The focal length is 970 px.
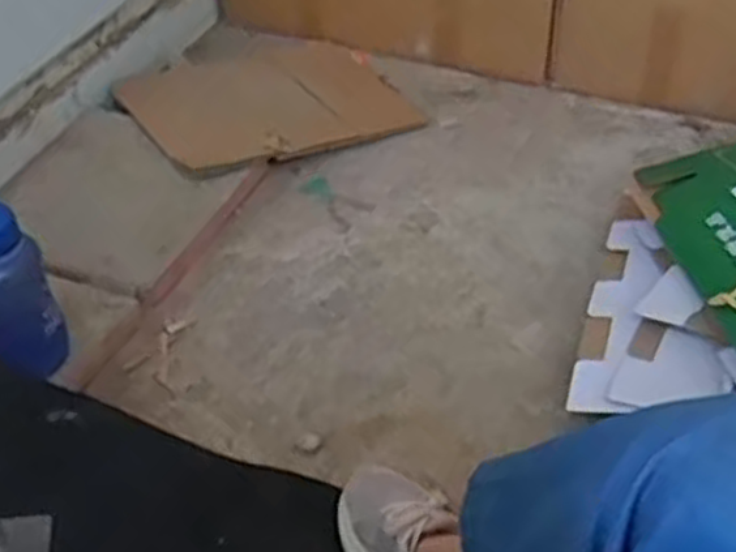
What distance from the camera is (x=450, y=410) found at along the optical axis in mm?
1056

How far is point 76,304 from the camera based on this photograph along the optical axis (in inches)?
44.66

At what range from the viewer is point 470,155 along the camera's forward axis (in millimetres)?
1394

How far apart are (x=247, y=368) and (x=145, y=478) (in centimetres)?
19.7

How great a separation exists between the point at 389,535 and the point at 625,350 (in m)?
0.328

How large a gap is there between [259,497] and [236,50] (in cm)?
86.3

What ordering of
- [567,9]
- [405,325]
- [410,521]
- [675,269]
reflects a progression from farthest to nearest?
1. [567,9]
2. [405,325]
3. [675,269]
4. [410,521]

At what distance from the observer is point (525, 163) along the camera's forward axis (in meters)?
1.380

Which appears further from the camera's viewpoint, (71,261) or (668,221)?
(71,261)

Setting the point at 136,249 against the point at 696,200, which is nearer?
the point at 696,200

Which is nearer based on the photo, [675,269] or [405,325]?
[675,269]

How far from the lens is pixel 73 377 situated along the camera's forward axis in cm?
106.8

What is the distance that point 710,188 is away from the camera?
1.096 meters

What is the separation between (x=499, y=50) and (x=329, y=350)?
66.8cm

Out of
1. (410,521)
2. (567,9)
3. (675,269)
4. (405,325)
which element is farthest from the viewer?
(567,9)

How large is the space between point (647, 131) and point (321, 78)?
1.638ft

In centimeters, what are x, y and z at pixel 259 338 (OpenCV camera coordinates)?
(-12.7, 7.4, 113.9)

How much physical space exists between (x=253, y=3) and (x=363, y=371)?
30.98 inches

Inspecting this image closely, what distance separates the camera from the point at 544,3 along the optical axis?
1.444 meters

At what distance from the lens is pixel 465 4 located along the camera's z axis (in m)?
1.507

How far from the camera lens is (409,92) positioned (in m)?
1.515

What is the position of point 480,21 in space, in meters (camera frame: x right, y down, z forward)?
(0.176, -0.395, 1.518)

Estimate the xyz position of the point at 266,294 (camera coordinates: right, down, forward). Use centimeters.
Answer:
(-12.4, 2.3, 119.8)
